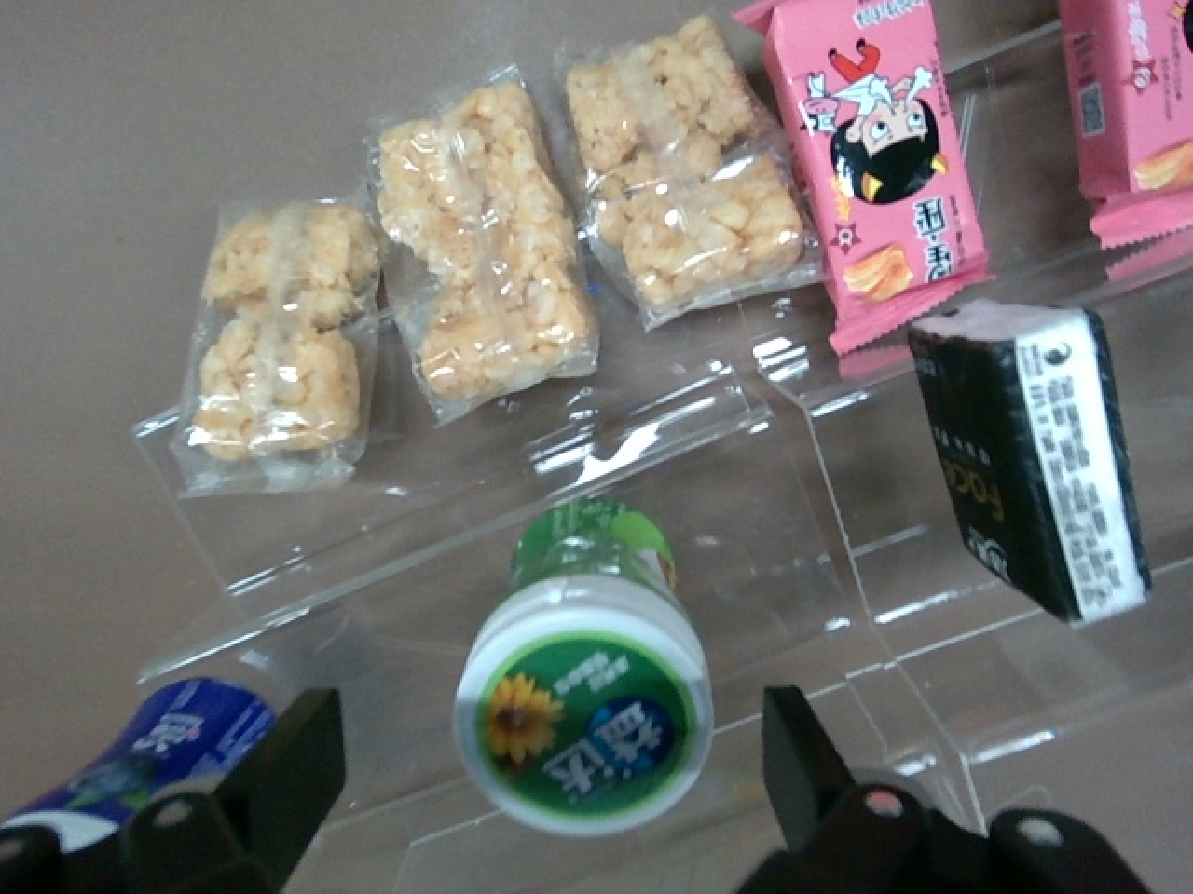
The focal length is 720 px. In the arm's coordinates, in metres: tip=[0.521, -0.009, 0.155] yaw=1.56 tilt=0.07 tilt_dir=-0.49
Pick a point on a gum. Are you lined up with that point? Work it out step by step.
Gum: pixel (582, 680)
Where the gripper would land: (559, 694)
Error right in the picture: about 0.005 m
Error up in the picture: about 0.007 m
Picture right, in the arm's axes = (cos(yaw), sin(yaw)) = (cos(1.56), sin(1.56)) = (0.011, 1.000)
Picture up, in the arm's axes = (-sin(yaw), cos(yaw)) = (-1.000, 0.011)
Move = error right * picture right + error up * picture up = 0.005 * (0.011, 1.000) + 0.007 * (-1.000, 0.011) = (-0.007, 0.005) m
New position = tip + move = (0.521, -0.009) + (-0.007, 0.005) = (0.514, -0.004) m
Length of the move = sqrt((-0.007)^2 + 0.005^2) = 0.009 m
Lined up (within 0.02 m)? 0.009 < 0.02, so yes
